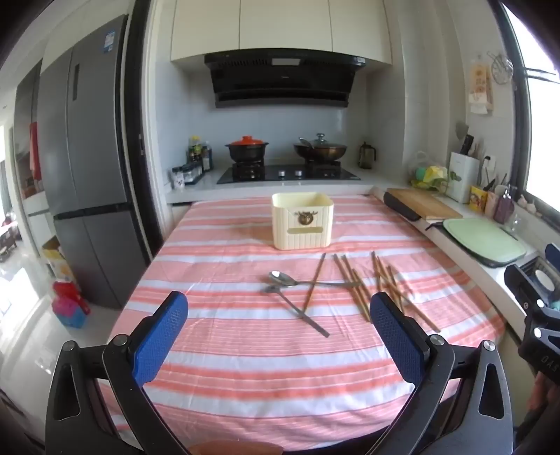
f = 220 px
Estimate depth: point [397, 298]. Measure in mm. 400 mm
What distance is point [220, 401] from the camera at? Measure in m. 0.228 m
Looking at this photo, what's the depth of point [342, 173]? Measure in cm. 119.1 cm
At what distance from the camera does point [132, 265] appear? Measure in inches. 40.8 in
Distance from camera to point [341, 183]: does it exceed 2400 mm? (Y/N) N
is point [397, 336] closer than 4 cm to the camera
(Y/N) N
